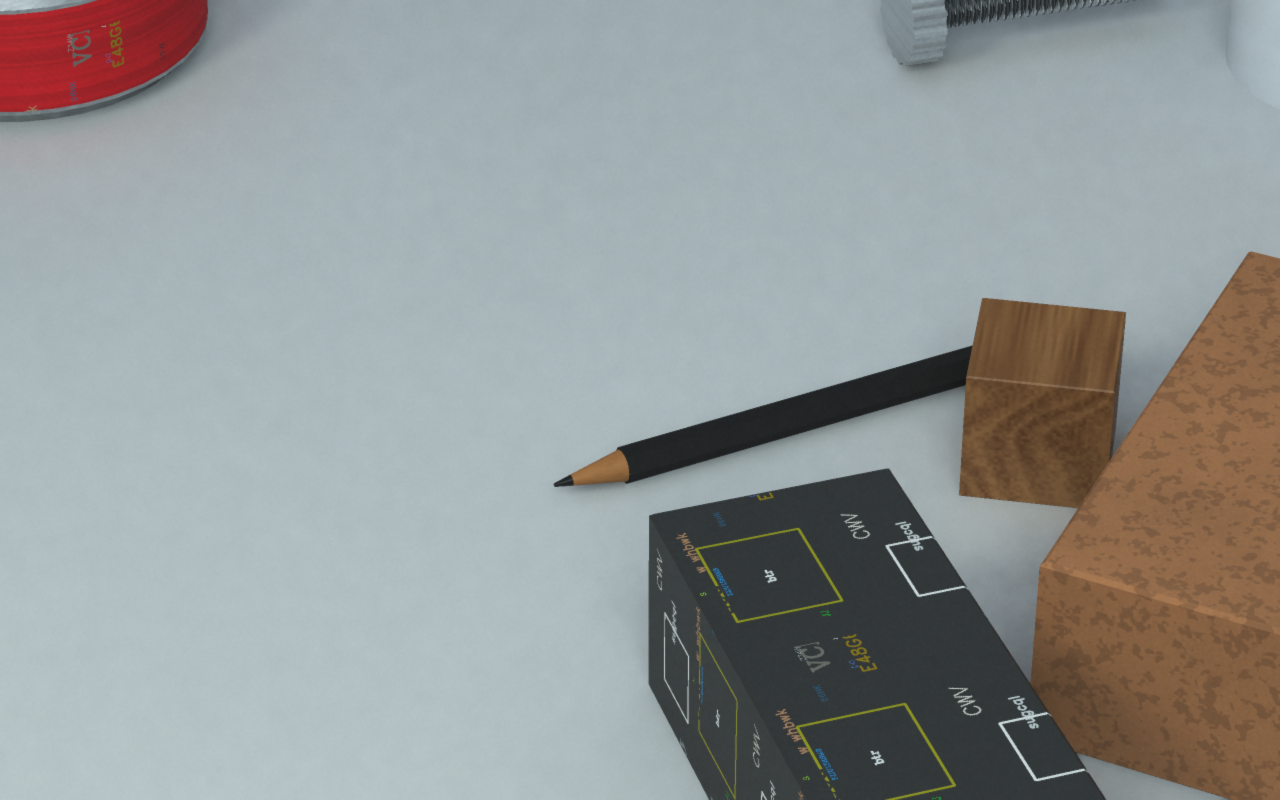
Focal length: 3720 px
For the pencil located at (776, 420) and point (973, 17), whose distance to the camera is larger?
Point (973, 17).
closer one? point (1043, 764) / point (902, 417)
Point (1043, 764).
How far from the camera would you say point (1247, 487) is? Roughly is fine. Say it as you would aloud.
Sixty-seven centimetres.
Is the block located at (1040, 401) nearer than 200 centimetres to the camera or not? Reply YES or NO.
YES.
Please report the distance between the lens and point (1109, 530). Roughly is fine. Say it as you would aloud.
Sixty-five centimetres.
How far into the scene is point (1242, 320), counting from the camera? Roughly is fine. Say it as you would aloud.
Seventy-one centimetres.
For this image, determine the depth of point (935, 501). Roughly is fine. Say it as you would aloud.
Seventy-three centimetres.
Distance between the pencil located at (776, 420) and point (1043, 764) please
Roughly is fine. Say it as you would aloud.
Fifteen centimetres.
